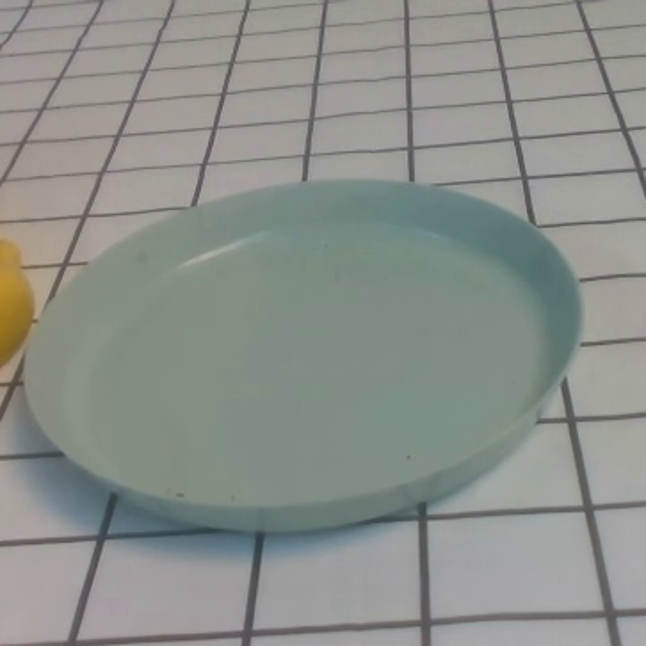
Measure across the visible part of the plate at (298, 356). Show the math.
Physical size ≈ 18.7 cm
Opposite edges: (33, 411), (580, 302)
Size in pixels = √((580 - 33)² + (411 - 302)²) = 558 px
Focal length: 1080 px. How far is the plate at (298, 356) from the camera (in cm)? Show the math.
Distance = focal length · physical size / size in pixels = 1080 · 18.7 / 558 = 36.2 cm
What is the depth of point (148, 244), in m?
0.430
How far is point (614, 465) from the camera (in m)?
0.332
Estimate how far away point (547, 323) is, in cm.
38.0
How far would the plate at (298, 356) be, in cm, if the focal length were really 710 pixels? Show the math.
Distance = focal length · physical size / size in pixels = 710 · 18.7 / 558 = 23.8 cm
